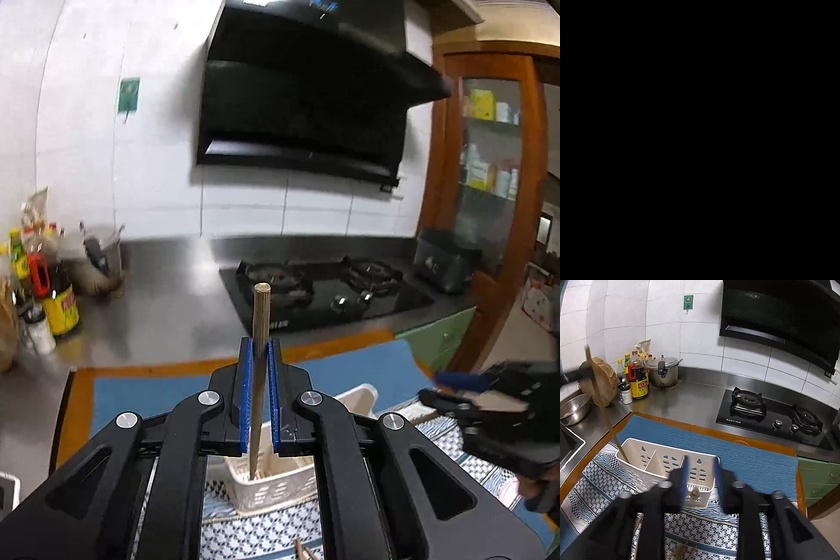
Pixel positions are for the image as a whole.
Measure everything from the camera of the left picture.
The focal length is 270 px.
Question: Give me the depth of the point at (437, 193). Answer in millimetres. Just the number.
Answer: 1232

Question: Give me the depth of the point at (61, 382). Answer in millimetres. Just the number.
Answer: 383

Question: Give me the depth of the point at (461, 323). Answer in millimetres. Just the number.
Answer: 1002

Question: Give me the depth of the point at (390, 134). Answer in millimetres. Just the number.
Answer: 972

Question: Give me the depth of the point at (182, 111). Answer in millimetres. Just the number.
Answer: 734

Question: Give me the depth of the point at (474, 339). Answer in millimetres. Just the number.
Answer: 1070

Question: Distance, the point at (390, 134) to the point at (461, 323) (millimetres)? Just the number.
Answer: 902

